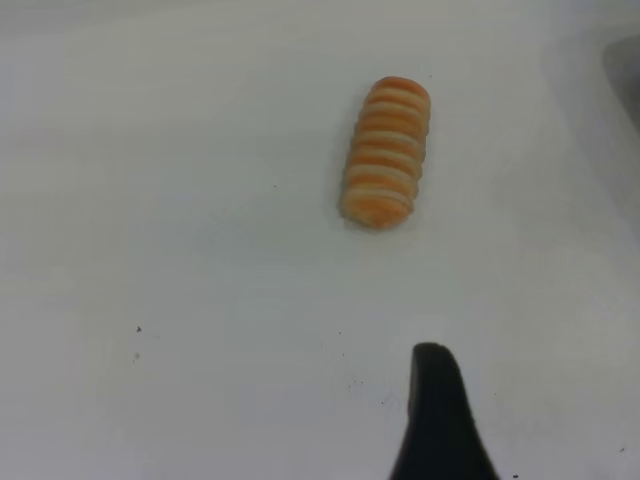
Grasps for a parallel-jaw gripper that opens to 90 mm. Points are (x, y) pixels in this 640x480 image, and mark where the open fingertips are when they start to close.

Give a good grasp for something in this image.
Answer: [[338, 146], [433, 167]]

